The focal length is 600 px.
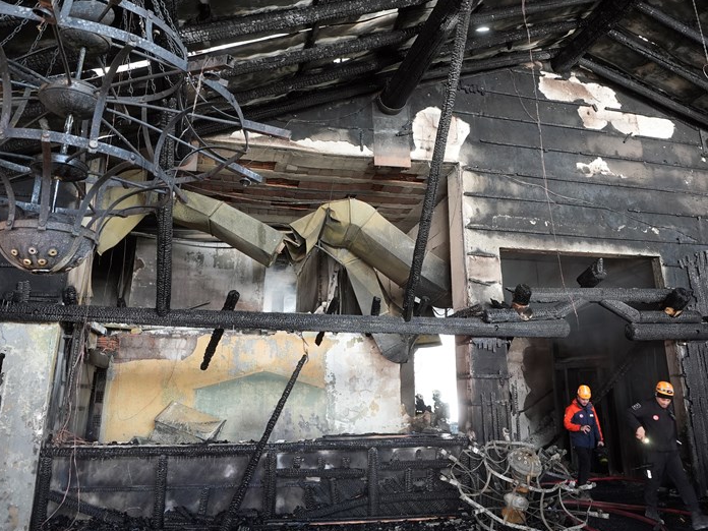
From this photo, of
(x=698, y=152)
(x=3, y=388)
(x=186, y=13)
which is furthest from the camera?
(x=698, y=152)

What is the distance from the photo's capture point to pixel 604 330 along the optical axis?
973cm

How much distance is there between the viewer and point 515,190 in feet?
25.8

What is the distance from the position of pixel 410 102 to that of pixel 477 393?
3.78 m

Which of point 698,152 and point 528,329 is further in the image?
point 698,152

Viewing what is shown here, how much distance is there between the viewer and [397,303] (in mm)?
8714

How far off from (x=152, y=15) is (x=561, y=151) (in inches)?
273

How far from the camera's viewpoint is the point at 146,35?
2.36 meters

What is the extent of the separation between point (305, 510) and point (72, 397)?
282 centimetres

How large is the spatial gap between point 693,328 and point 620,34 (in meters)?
3.98

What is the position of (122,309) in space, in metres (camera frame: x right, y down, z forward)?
(-2.33, 0.43, 6.22)

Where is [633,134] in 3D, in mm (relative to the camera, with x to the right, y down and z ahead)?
(4100, -1921, 8498)

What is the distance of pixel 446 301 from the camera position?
791 cm

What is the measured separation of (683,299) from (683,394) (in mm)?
1298

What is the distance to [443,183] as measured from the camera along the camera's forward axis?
802cm

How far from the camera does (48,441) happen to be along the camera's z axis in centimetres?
602

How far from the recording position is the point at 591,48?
27.2 ft

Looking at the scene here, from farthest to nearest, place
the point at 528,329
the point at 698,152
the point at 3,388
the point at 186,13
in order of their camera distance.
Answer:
the point at 698,152, the point at 528,329, the point at 3,388, the point at 186,13

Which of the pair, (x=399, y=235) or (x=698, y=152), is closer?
(x=399, y=235)

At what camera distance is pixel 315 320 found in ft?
21.5

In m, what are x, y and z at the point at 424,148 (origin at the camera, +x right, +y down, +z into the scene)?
(0.93, -1.54, 7.68)

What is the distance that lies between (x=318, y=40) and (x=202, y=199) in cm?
215

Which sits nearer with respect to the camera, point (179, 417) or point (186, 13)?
point (186, 13)
